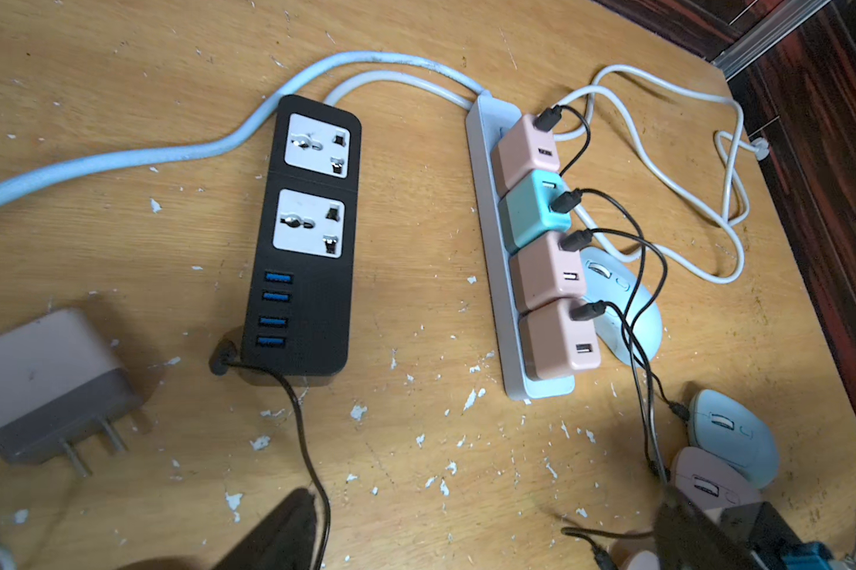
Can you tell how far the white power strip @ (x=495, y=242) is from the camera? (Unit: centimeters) The depth is 28.8 cm.
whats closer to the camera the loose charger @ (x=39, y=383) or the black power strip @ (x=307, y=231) The loose charger, by the look of it.
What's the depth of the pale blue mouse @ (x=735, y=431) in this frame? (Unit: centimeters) Somewhere near 33.8 cm.
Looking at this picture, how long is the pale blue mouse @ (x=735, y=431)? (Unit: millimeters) That's around 90 mm.
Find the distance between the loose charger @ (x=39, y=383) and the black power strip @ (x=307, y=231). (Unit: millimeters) Best guess: 118 mm.
